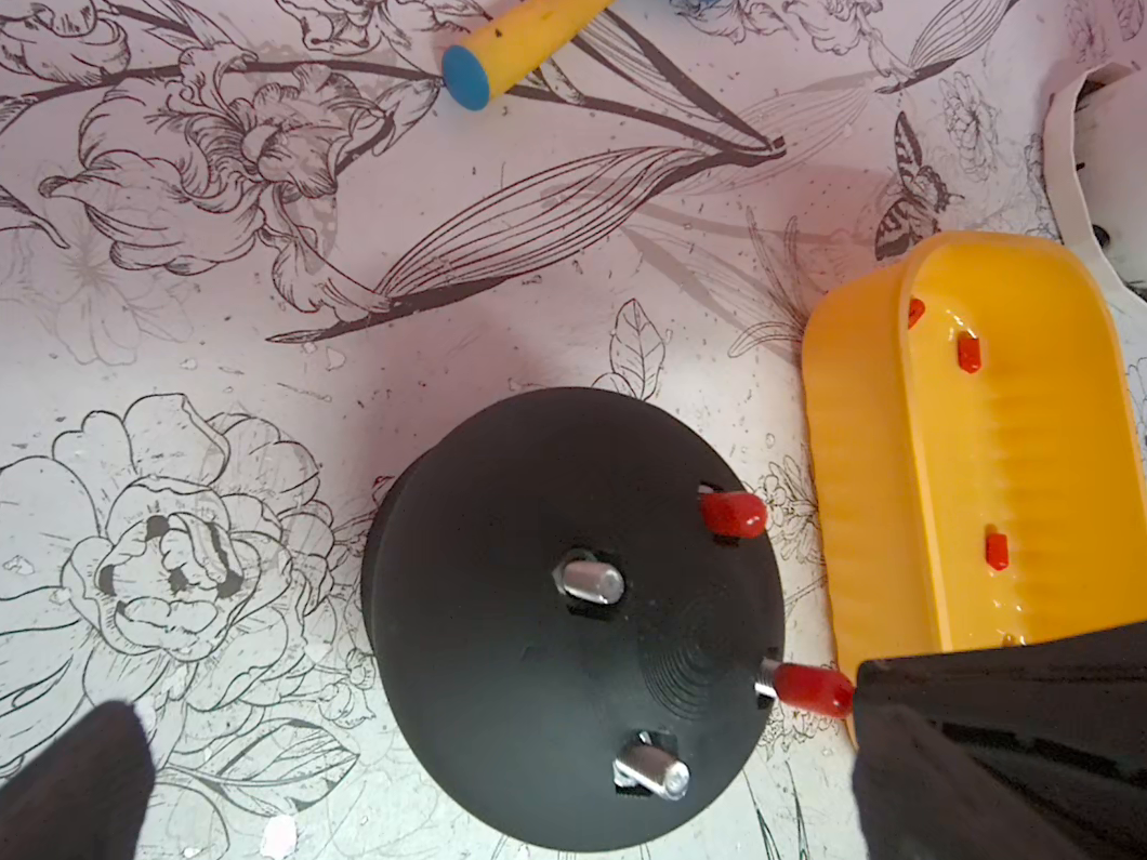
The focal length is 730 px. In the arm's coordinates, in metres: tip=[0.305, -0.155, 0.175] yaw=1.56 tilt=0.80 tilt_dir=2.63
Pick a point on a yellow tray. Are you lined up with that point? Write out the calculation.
Yellow tray: at (956, 453)
Where the gripper would land if lowered straight down: (285, 603)
Gap right in the picture ≈ 0.351 m
Gap up in the picture ≈ 0.053 m
Picture right, in the arm's axes = (cos(yaw), sin(yaw)) = (cos(1.56), sin(1.56)) = (0.011, 1.000)
Picture up, in the arm's axes = (-sin(yaw), cos(yaw)) = (-1.000, 0.011)
Move = gap right × picture right + gap up × picture up = 0.351 × (0.011, 1.000) + 0.053 × (-1.000, 0.011) = (-0.049, 0.352) m
New position = tip + move = (0.305, -0.155) + (-0.049, 0.352) = (0.256, 0.197) m
Length of the move = √((-0.049)² + 0.352²) = 0.355 m
Lined up (within 0.02 m)? 0.355 ≥ 0.02, so no
